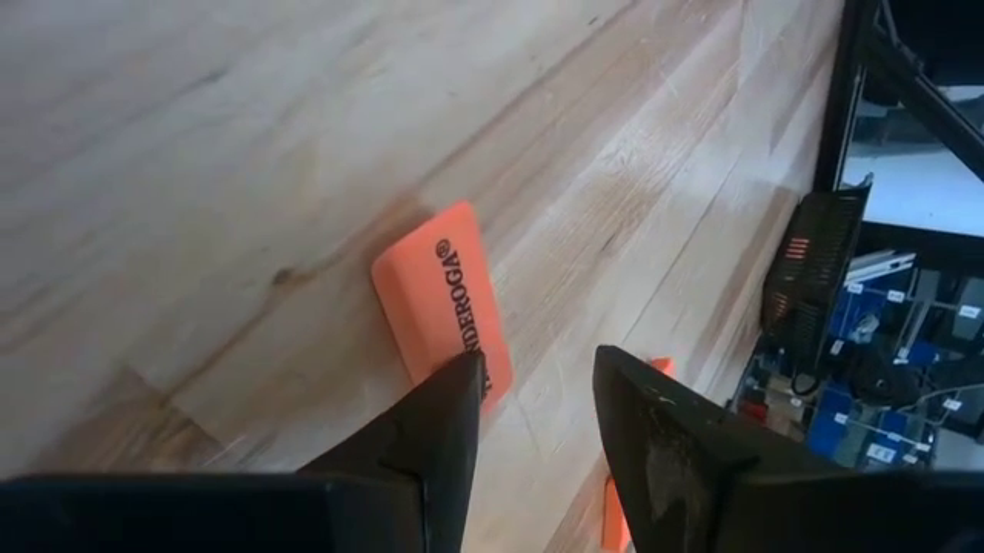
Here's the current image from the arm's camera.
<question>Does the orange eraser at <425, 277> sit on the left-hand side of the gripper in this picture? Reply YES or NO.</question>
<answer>YES</answer>
